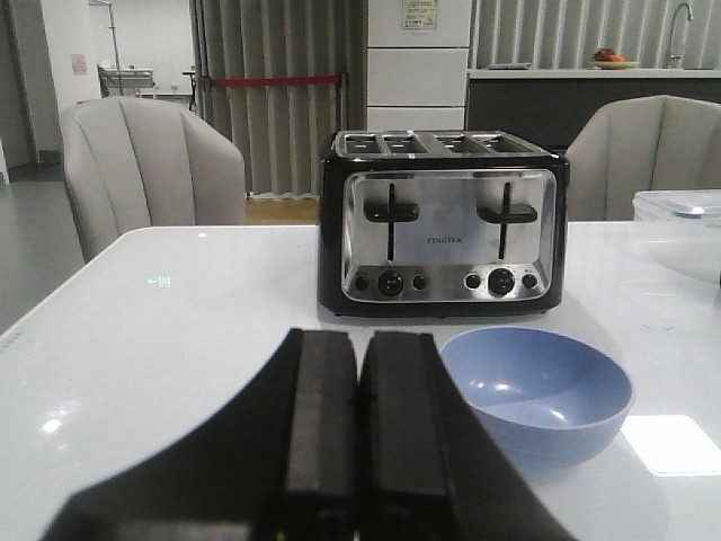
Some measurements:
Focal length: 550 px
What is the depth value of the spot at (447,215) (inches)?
approx. 22.0 in
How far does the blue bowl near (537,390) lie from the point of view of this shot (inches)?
approx. 17.6 in
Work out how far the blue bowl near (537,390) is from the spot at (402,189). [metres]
approx. 0.223 m
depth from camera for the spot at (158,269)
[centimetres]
approx. 74.2 cm
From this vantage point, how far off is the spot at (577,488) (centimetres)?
approx. 36.7 cm
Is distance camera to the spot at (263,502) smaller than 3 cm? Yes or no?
no
